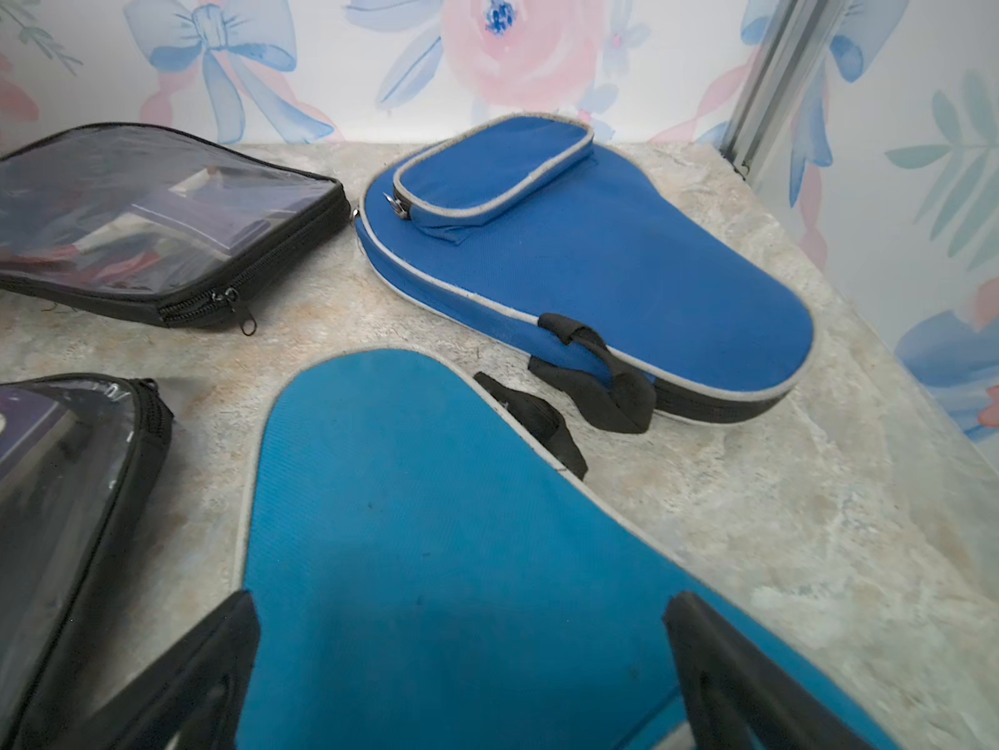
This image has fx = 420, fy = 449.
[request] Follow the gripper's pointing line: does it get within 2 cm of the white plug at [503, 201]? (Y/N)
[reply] I don't see the white plug anywhere in the frame.
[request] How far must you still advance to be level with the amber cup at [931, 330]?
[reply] I can't spot any amber cup.
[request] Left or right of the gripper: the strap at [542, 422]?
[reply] right
